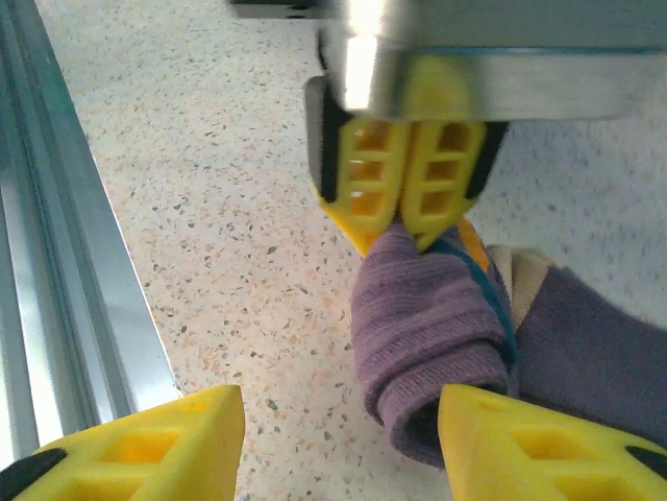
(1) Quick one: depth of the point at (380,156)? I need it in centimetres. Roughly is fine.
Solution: Around 12 centimetres.
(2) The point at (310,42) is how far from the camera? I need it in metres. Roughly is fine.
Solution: 0.30 metres from the camera.
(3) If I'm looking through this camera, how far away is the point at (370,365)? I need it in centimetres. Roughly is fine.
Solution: Looks like 11 centimetres.
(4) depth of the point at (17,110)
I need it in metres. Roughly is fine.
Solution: Somewhere near 0.29 metres.
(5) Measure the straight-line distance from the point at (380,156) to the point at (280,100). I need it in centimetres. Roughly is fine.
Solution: Straight line: 17 centimetres.
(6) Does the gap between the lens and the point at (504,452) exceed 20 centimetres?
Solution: No
